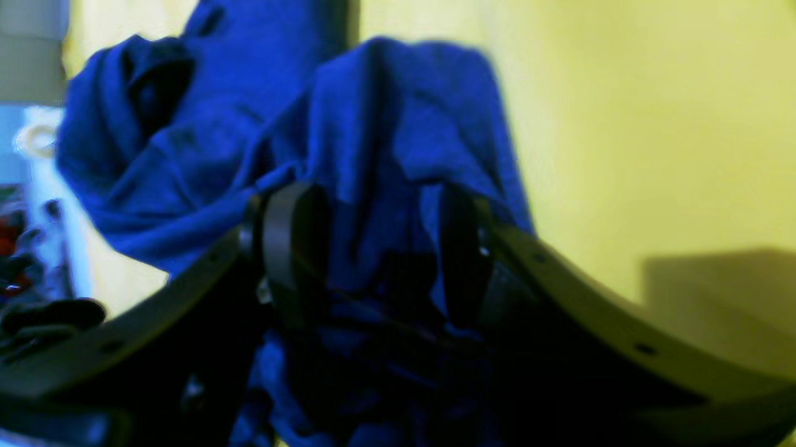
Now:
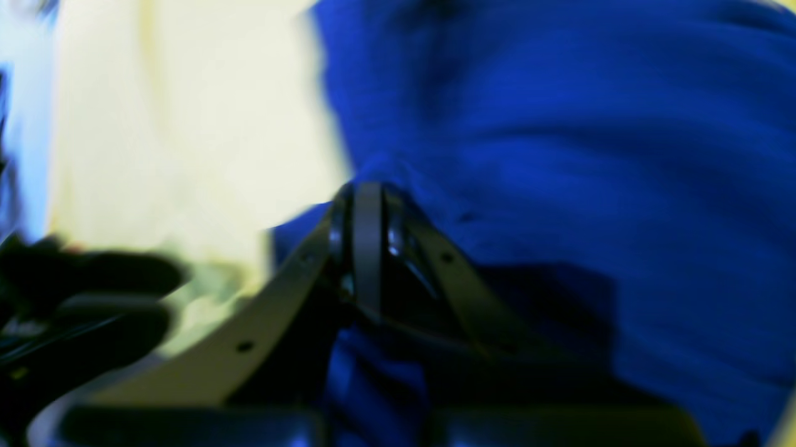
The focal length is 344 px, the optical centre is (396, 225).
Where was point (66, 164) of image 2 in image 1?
[99, 279]
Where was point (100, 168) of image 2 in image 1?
[111, 273]
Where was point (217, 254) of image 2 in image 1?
hidden
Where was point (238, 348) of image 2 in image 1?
on the gripper
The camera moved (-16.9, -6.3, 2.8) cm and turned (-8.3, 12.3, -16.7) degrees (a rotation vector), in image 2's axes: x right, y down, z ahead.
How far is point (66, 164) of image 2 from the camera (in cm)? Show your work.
Match in image 1: (99, 279)
Lens distortion: small
With the camera's turn undone = (99, 279) rotated by (8.3, -12.3, 16.7) degrees = (-61, 113)
Shift in x = -61 - 66 = -127 px
Pixels from centre = -61 - 396 = -457 px
Depth = (focal length × move right - pixels from centre × move ahead) / shift = (344 × (-16.9) - (-457) × 2.8) / (-127) = (-5813.6 - (-1279.6)) / (-127) = -4534 / (-127) = 35.7 cm
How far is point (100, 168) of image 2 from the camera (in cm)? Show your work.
Match in image 1: (111, 273)
Lens distortion: small
With the camera's turn undone = (111, 273) rotated by (8.3, -12.3, 16.7) degrees = (-41, 111)
Shift in x = -41 - 100 = -141 px
Pixels from centre = -41 - 396 = -437 px
Depth = (focal length × move right - pixels from centre × move ahead) / shift = (344 × (-16.9) - (-437) × 2.8) / (-141) = (-5813.6 - (-1223.6)) / (-141) = -4590 / (-141) = 32.6 cm
